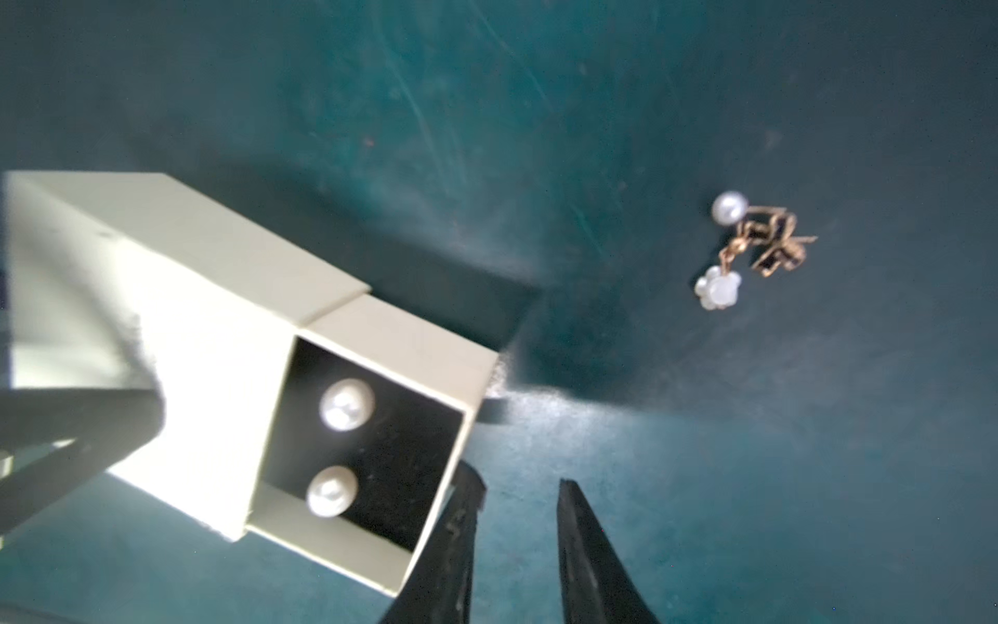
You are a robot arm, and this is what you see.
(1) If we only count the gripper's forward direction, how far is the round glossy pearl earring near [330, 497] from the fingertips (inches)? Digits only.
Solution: 0.4
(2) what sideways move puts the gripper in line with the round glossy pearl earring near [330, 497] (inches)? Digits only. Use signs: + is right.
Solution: -2.1
